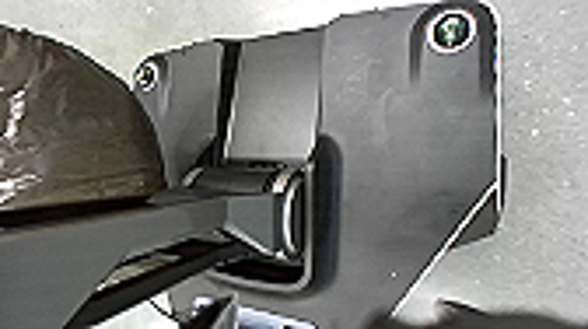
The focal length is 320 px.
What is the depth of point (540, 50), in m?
0.579
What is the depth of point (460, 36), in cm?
39.4
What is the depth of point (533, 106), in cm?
58.6
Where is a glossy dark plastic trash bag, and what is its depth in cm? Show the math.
Pixel: (82, 155)
Opposite edges: (82, 57), (82, 201)
Span in the image = 201 - 57 = 144 px
Physical span: about 14.5 cm
Depth = focal length * physical span / span in the image = 320 * 14.5 / 144 = 32.2 cm
